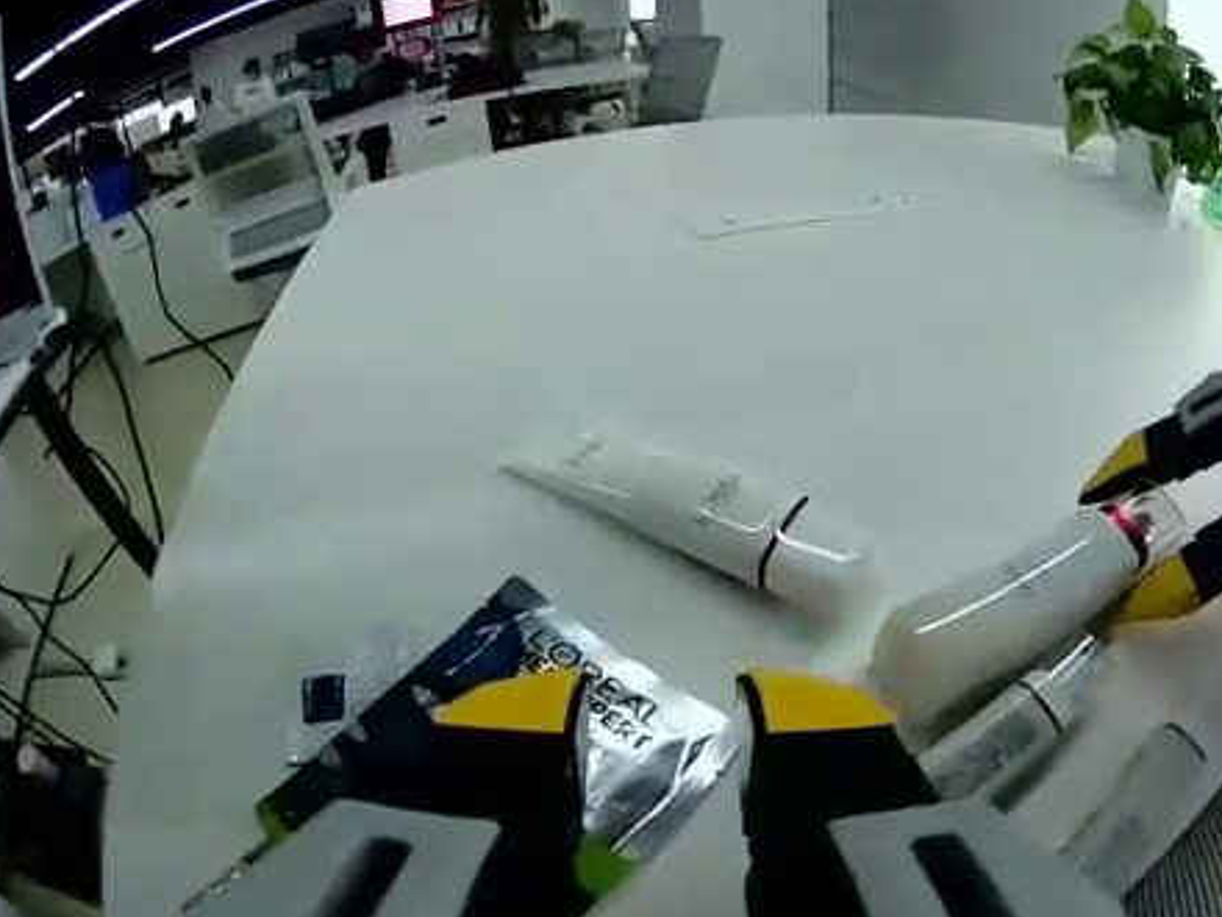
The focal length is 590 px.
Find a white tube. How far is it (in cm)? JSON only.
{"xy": [751, 529], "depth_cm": 22.8}
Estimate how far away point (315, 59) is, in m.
3.85
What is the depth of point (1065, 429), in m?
0.29
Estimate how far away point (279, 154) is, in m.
1.49
